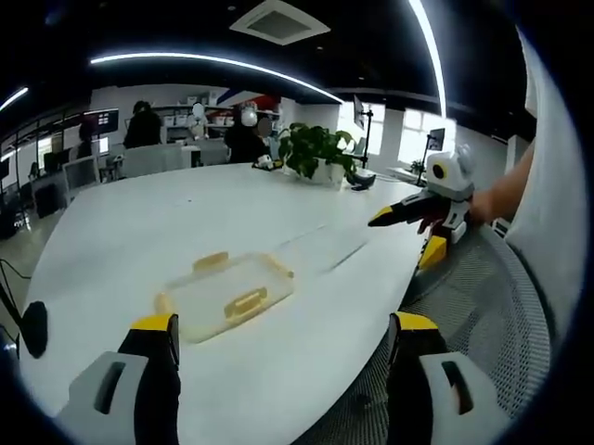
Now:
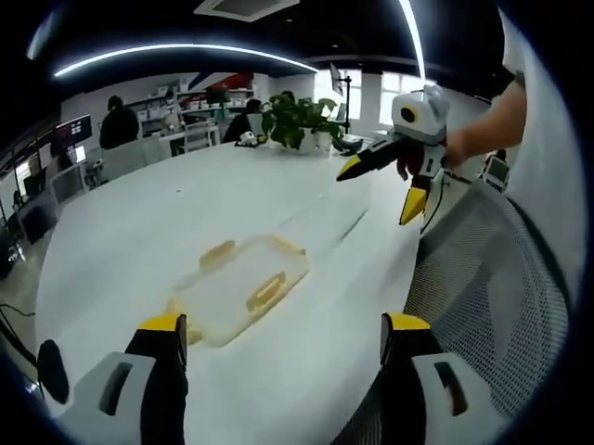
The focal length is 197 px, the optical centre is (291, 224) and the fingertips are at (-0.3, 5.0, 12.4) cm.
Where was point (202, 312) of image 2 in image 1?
[187, 311]
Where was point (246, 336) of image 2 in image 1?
[222, 338]
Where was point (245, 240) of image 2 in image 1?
[240, 255]
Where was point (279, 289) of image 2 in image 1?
[260, 303]
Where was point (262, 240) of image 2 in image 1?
[255, 258]
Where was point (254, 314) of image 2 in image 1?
[232, 321]
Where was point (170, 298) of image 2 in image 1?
[160, 292]
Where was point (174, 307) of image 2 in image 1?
[162, 301]
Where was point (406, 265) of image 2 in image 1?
[394, 301]
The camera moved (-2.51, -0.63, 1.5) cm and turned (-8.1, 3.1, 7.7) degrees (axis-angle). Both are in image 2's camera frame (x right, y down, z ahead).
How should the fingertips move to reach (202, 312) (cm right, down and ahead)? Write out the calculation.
Same point in image 1: (187, 311)
Lens distortion: too large to triangulate
Depth ≈ 19.7 cm
Right of the camera ≈ -10.4 cm
Down from the camera ≈ 10.3 cm
From the fingertips = (right, down, depth) - fingertips = (-10.4, 10.3, 19.7) - (-0.3, 5.0, 12.4) = (-10.1, 5.3, 7.3) cm
If I closed now, would that point be between the fingertips? no
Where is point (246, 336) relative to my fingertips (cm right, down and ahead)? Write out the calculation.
Same point in image 1: (222, 338)
Lens distortion: too large to triangulate
Depth ≈ 17.9 cm
Right of the camera ≈ -4.7 cm
Down from the camera ≈ 11.7 cm
From the fingertips = (right, down, depth) - fingertips = (-4.7, 11.7, 17.9) - (-0.3, 5.0, 12.4) = (-4.4, 6.7, 5.5) cm
If I closed now, would that point be between the fingertips? no
